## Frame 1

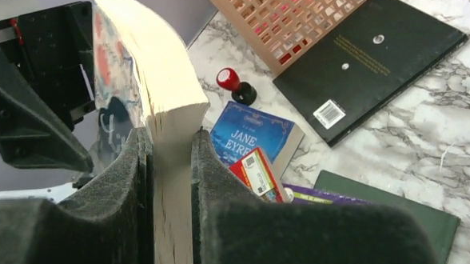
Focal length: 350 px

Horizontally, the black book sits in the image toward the right.
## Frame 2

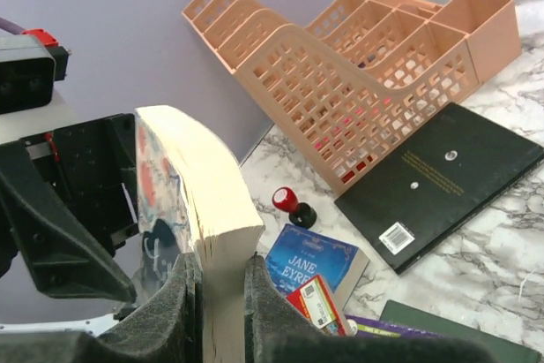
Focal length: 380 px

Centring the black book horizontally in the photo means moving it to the left.
